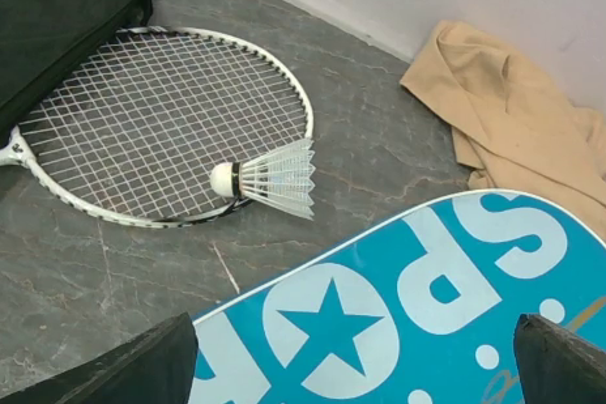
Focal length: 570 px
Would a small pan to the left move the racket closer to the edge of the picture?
No

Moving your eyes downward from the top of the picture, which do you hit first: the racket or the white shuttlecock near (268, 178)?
The racket

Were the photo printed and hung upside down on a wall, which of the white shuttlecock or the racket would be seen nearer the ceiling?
The white shuttlecock

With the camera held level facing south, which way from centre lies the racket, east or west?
East

